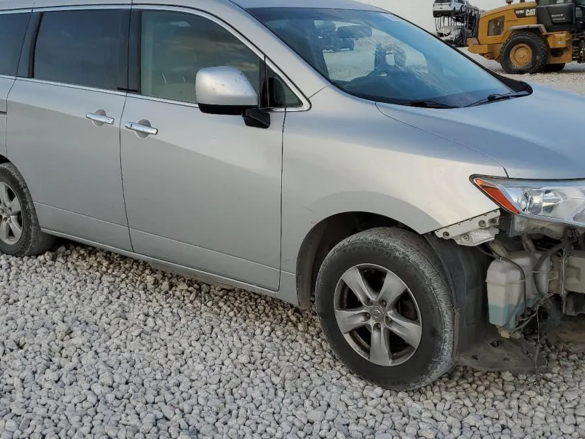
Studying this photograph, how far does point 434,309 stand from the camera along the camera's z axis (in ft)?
10.6

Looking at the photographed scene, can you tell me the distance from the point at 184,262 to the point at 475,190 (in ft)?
6.15

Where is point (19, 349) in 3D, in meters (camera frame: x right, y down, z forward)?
(-1.51, 0.72, 4.13)

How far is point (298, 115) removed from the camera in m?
3.60

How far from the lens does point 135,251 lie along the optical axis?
14.8 ft

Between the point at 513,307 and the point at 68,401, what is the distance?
2.11 meters

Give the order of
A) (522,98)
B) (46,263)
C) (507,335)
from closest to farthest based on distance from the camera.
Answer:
(507,335), (522,98), (46,263)

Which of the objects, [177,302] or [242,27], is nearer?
[242,27]

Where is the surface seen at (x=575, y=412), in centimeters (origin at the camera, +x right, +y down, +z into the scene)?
(129, 87, 337)

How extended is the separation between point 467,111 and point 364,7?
1493mm

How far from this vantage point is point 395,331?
11.2ft

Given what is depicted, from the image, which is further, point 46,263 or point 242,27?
point 46,263

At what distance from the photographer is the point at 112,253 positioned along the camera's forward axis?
5626 millimetres

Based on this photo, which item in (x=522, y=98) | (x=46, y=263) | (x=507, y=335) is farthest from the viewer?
(x=46, y=263)

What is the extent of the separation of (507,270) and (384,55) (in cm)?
153

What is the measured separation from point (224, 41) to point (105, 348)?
1.80 m

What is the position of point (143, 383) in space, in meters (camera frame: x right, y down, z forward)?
(-0.74, 0.81, 3.72)

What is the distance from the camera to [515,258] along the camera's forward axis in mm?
3227

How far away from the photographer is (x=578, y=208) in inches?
119

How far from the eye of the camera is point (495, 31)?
21169 mm

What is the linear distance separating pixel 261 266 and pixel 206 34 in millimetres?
1318

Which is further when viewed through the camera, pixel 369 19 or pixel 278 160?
pixel 369 19

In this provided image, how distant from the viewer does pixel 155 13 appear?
4.27 m
